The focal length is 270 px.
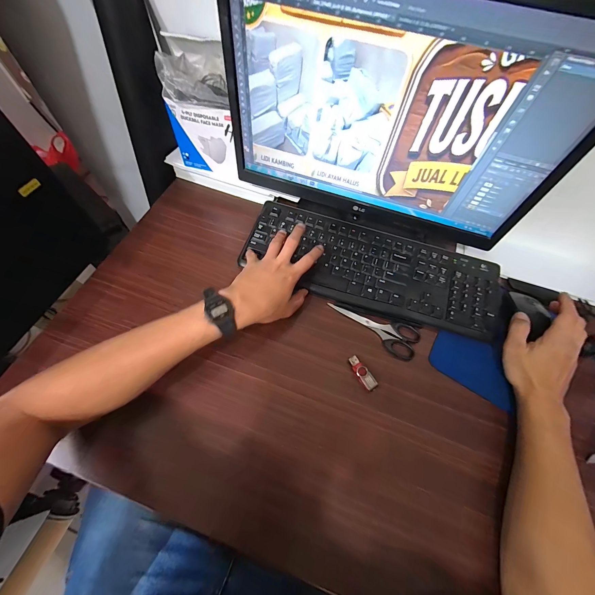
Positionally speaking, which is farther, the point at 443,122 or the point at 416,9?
the point at 443,122

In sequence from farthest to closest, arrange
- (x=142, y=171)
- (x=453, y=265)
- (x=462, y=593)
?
(x=142, y=171) > (x=453, y=265) > (x=462, y=593)

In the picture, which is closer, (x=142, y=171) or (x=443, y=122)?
(x=443, y=122)

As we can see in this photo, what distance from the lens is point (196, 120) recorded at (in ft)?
1.455

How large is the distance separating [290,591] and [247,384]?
0.906ft

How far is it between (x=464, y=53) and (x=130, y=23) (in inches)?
18.69

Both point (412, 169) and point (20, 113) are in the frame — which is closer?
point (412, 169)

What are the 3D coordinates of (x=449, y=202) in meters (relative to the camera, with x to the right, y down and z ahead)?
(0.222, -0.138, 0.394)

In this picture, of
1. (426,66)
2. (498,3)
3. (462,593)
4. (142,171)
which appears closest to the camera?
(498,3)

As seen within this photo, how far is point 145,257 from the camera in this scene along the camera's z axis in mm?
475

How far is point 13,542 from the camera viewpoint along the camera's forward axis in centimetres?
40.9

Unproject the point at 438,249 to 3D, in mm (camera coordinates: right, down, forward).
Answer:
(254, -86, 485)

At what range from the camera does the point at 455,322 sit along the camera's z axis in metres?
0.435

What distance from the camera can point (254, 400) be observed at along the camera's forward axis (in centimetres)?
38.5

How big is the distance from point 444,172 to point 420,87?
0.109 metres

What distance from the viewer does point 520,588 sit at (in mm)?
276

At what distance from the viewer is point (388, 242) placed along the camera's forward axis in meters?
0.486

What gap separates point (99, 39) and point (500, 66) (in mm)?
564

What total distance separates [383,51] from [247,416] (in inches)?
18.47

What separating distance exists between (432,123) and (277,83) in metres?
0.199

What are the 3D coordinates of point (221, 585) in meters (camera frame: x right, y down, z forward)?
(-0.112, 0.424, 0.396)

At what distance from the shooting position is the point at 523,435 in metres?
0.351

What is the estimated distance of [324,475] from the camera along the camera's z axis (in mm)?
339
